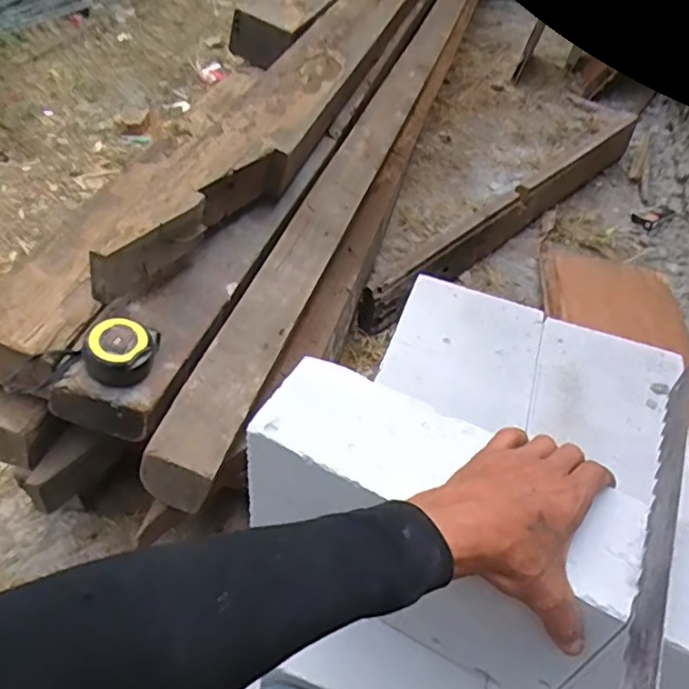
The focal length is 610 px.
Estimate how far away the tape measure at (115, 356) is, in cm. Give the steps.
Endpoints: (80, 351), (157, 351)
Physical size ≈ 8.1 cm
Size in pixels = 157 - 80 = 77 px
Distance = focal length · physical size / size in pixels = 610 · 8.1 / 77 = 64.2 cm
